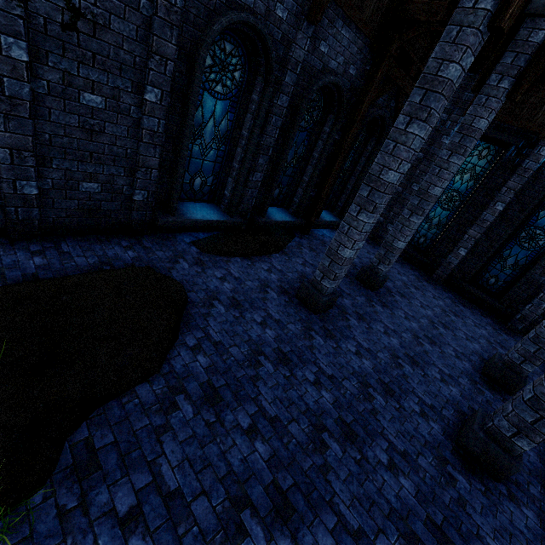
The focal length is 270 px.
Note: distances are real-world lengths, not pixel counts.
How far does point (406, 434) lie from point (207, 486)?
3286 millimetres

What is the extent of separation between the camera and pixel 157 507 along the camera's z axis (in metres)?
2.65

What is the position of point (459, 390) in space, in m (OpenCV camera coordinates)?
(4.08, 2.57, 5.95)

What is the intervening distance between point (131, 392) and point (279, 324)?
291 cm

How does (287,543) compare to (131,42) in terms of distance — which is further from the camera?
(131,42)

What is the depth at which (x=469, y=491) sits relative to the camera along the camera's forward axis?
402 cm

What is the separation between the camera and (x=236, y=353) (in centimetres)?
456

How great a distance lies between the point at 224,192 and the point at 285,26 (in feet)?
12.7

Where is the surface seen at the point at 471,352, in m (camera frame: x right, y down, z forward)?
(5.51, 2.23, 7.55)

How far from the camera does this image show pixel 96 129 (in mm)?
4758

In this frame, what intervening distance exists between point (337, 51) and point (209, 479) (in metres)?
9.20

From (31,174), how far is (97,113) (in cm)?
149

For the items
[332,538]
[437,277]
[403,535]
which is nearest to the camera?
[332,538]

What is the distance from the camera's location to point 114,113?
4.79 m

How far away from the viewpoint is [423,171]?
11.3 metres

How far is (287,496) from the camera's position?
312 cm

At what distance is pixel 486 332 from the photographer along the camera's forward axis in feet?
29.9

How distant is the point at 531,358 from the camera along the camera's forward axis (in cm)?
618

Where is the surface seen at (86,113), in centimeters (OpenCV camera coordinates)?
(-310, -265, 454)

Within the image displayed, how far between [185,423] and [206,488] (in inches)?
29.0

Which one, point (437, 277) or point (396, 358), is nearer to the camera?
point (396, 358)

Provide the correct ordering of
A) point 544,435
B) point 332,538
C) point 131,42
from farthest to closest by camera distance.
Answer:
point 131,42 → point 544,435 → point 332,538

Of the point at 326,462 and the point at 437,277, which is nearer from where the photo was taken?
the point at 326,462
